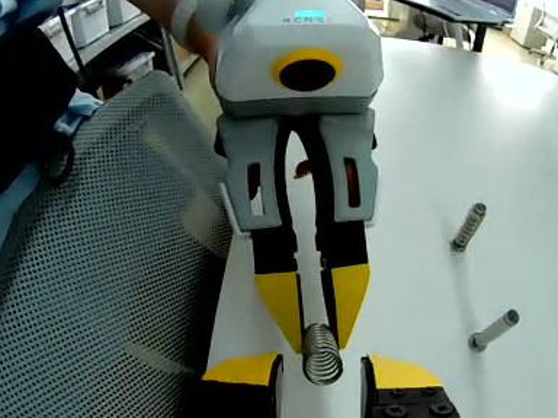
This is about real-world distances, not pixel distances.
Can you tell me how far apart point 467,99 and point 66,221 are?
57.3 centimetres

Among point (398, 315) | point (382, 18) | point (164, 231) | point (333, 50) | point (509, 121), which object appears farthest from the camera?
point (382, 18)

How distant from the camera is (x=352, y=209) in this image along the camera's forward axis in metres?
0.15

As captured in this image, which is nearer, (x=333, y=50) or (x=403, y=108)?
(x=333, y=50)

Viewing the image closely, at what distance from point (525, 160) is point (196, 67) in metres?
2.73

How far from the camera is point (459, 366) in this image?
0.610 ft

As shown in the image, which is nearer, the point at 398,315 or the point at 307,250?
the point at 398,315

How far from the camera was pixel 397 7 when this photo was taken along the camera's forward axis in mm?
2770

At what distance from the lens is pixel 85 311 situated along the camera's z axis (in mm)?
183

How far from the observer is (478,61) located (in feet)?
1.84

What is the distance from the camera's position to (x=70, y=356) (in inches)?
6.30

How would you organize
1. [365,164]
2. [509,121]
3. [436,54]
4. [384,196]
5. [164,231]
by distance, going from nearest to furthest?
[365,164], [164,231], [384,196], [509,121], [436,54]

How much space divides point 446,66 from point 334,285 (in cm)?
60.4

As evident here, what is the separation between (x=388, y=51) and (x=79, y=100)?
60.4 cm

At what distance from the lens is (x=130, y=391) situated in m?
0.19

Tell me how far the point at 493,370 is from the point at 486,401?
0.03 m

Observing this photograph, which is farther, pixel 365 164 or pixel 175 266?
pixel 175 266

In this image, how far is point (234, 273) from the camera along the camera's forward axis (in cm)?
26.3

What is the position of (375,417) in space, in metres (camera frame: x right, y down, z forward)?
(0.025, 0.057, 0.067)

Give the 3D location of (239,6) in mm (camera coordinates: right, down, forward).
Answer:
(-19, -85, 110)

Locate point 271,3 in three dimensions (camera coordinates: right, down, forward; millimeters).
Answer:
(-5, -78, 98)

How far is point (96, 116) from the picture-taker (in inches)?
8.38

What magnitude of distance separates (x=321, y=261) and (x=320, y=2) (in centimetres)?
12.9
